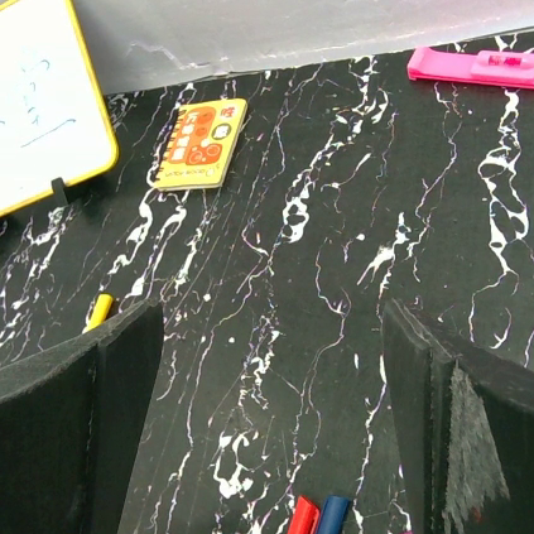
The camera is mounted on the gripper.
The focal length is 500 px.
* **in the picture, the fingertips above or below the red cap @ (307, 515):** above
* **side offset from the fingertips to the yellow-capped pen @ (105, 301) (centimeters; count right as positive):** -16.3
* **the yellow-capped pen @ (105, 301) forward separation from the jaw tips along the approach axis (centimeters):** 17.1
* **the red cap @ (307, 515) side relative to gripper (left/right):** right
